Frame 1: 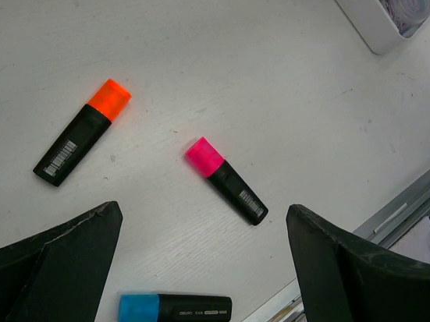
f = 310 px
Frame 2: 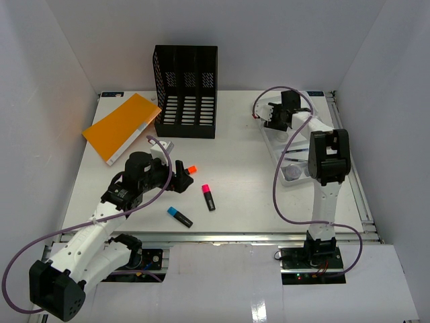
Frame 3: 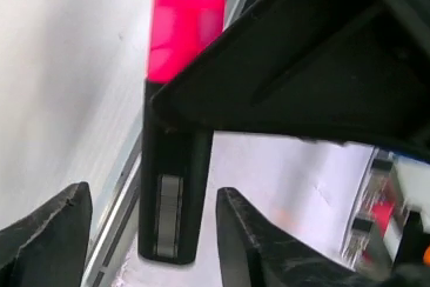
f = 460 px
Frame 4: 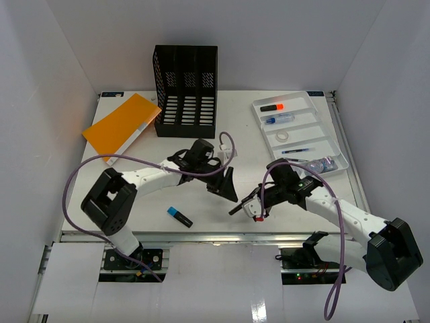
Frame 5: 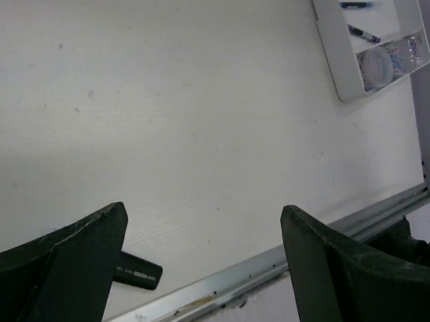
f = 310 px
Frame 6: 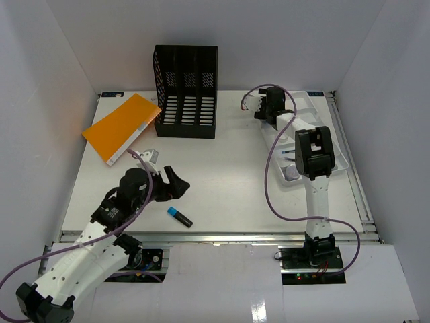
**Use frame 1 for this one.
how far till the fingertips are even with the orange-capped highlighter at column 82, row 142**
0.104 metres

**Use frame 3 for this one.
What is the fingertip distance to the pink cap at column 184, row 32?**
0.055 metres

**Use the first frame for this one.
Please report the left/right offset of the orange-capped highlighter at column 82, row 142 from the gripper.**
Left: 0.107 metres

